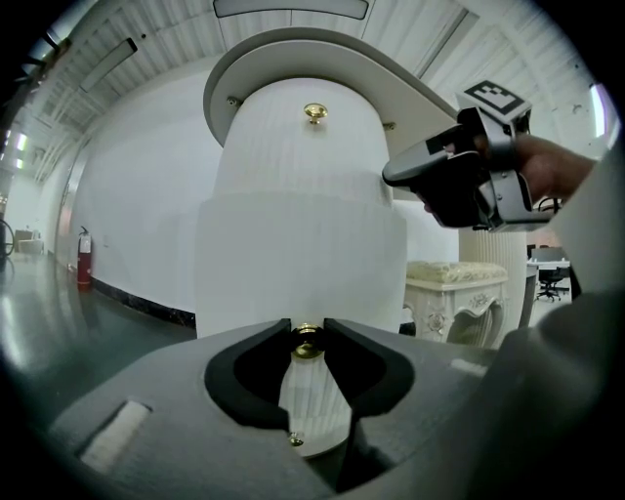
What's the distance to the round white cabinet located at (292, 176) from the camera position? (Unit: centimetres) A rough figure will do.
About 13 centimetres.
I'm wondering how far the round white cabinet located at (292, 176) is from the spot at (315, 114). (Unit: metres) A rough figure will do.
The distance is about 0.08 metres.
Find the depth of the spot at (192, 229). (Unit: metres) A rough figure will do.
I'd say 0.61 metres.
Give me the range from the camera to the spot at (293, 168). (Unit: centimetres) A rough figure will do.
13 centimetres or so.
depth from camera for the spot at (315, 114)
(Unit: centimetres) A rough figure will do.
13 centimetres.
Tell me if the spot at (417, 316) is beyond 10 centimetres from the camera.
yes
